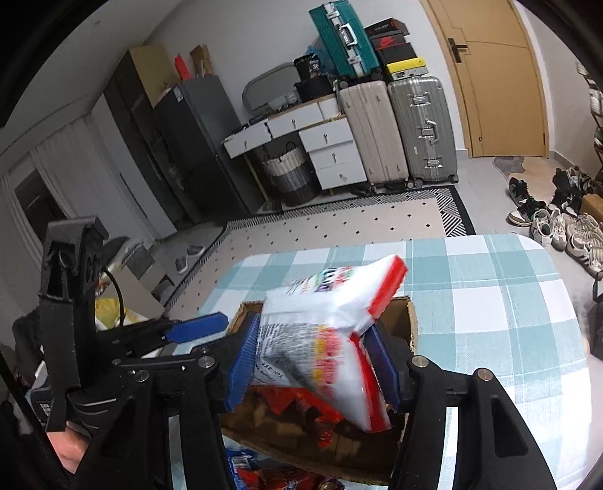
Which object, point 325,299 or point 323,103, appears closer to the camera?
point 325,299

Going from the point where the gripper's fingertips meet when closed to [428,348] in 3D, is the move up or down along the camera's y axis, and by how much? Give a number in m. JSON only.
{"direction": "down", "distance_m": 0.067}

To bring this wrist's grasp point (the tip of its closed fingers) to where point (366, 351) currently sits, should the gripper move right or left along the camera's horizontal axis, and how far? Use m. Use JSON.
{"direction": "right", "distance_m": 0.021}

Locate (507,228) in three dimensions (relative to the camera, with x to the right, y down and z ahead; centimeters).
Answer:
(95.2, -16.2, 83.0)

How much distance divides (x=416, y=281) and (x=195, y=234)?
250.0cm

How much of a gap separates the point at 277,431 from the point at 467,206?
134.0 centimetres

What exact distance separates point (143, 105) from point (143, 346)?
2.628 metres

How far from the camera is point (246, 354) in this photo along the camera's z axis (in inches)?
3.34

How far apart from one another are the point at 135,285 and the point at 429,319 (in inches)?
54.62

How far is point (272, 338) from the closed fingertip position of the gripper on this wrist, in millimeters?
40

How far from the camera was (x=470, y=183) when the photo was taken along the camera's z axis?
1.222 meters

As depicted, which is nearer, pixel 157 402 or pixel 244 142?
pixel 157 402

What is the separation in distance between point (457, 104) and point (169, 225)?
337.0cm

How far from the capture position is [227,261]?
159.0 cm

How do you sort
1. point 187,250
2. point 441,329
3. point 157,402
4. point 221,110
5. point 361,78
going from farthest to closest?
point 187,250 → point 221,110 → point 361,78 → point 441,329 → point 157,402

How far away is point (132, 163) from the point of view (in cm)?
197.0

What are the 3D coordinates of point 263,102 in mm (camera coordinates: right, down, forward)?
(-426, -1377, 1627)

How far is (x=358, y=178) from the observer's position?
1535 millimetres

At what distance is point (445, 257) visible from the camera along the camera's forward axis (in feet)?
1.090

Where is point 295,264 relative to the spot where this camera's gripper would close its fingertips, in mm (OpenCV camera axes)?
(-35, -31, 343)

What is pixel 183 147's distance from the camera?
1672 mm

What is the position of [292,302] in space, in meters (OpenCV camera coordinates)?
(-0.009, 0.018, 0.101)

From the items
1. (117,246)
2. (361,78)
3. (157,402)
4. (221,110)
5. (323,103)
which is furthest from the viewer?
(221,110)

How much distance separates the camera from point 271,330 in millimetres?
97

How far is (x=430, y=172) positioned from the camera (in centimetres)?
128.6

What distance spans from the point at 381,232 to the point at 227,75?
199.1 cm
